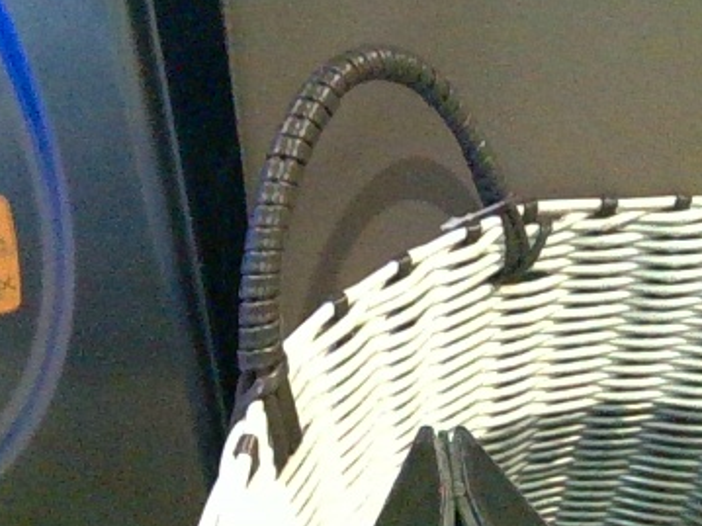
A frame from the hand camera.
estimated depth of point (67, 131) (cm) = 30.8
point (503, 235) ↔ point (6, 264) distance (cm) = 21.6
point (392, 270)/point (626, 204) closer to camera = point (392, 270)
